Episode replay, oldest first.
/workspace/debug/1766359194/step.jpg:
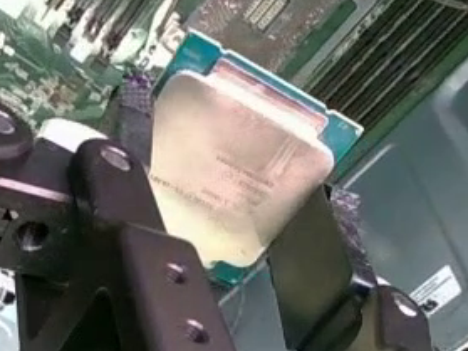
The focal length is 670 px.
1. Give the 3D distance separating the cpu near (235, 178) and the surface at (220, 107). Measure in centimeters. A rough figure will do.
2
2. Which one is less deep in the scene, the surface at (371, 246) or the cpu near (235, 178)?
cpu near (235, 178)
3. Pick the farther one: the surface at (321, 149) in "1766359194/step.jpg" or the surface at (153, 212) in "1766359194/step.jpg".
surface at (321, 149) in "1766359194/step.jpg"
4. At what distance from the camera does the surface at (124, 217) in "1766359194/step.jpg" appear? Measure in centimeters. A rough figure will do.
9
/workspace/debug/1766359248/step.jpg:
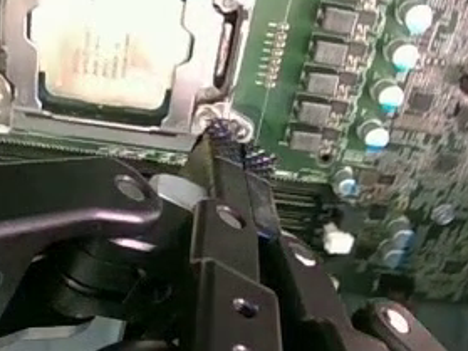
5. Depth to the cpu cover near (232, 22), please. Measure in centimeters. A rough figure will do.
21
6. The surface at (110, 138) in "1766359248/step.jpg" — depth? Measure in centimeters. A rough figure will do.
23
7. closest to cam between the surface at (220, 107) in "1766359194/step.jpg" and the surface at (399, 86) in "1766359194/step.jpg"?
surface at (220, 107) in "1766359194/step.jpg"
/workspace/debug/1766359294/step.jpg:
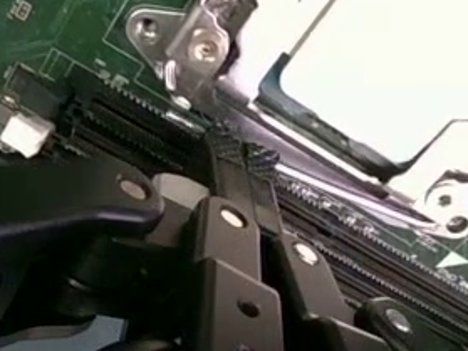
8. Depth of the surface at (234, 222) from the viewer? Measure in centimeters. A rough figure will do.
12
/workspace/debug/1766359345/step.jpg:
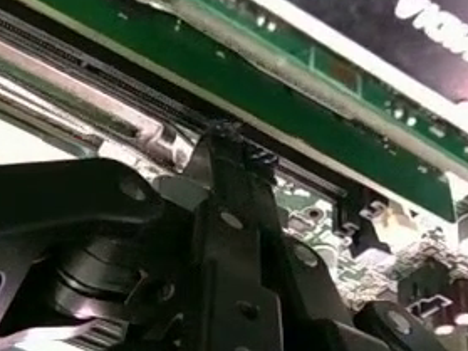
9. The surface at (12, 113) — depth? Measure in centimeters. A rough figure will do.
16
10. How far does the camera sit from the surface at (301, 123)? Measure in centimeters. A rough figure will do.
12
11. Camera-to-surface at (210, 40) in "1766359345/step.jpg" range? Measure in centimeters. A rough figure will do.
12
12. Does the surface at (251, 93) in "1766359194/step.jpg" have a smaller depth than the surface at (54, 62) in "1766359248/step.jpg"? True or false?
True.
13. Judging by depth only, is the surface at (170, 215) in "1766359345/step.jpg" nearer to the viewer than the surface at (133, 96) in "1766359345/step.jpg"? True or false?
True.
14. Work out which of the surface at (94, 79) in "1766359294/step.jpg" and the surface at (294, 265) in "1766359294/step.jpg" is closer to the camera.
surface at (294, 265) in "1766359294/step.jpg"
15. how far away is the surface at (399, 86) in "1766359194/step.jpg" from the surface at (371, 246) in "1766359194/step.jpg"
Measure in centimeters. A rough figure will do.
8
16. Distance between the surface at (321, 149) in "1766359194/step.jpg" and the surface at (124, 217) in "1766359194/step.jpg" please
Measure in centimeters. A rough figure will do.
6
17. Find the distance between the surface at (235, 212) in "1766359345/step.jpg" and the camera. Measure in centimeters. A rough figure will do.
13
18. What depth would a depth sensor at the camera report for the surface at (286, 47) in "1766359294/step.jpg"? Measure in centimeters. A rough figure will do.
14
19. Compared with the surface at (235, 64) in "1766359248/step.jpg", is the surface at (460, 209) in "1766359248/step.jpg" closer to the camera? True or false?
False.
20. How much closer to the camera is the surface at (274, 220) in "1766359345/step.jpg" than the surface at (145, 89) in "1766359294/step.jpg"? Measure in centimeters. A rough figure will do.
2
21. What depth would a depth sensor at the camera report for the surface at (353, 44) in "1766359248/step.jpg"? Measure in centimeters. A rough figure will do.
22
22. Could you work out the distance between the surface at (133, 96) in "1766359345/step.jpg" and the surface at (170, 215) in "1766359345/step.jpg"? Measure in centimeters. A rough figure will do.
4
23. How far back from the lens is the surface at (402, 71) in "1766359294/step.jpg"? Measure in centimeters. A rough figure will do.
15
